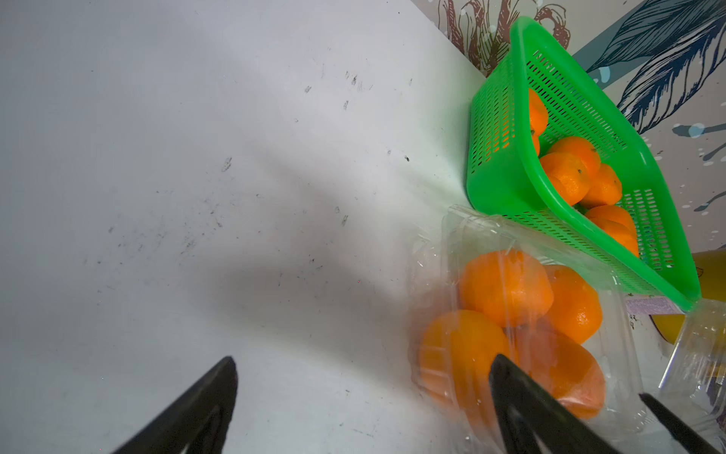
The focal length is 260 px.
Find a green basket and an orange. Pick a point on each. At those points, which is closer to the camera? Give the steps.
Green basket: at (510, 190), depth ≈ 25.9 cm
Orange: at (505, 289), depth ≈ 20.4 cm
Comparison: 20.4 < 25.9
Closer: orange
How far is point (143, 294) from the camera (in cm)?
14.5
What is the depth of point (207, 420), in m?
0.078
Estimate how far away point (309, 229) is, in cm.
20.4
